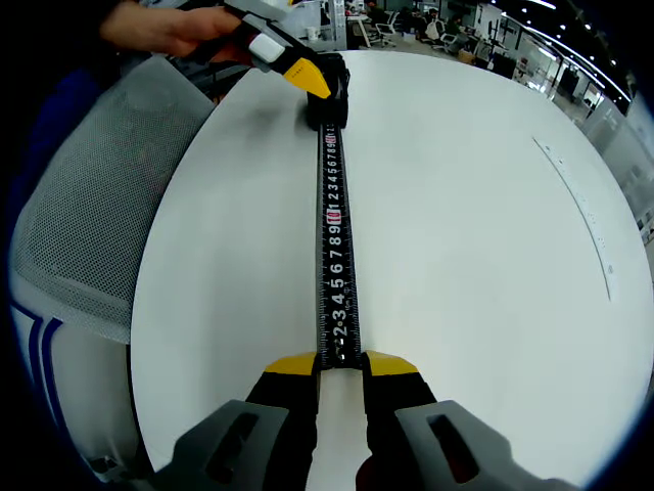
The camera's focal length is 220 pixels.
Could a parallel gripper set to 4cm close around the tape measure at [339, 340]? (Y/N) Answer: Y
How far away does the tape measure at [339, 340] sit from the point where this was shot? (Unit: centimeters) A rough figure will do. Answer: 11
